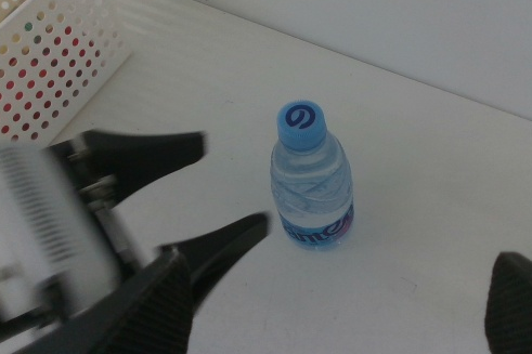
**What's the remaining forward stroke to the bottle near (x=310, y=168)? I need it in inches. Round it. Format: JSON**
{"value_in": 8}

